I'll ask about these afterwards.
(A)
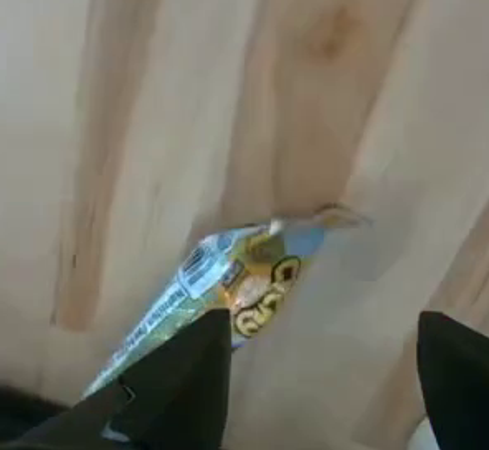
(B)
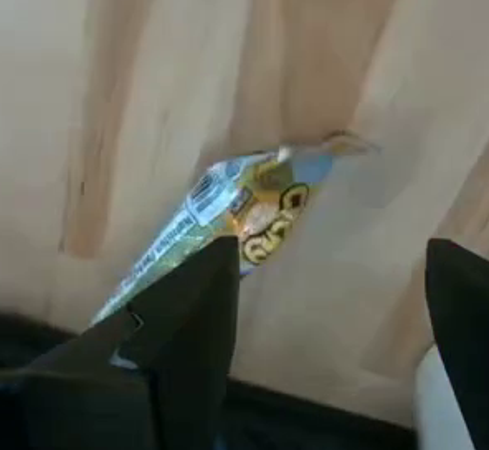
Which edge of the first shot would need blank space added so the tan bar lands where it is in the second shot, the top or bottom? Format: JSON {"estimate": "bottom"}
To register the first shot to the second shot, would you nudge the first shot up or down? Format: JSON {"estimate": "up"}
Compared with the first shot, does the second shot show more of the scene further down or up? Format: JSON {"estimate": "down"}
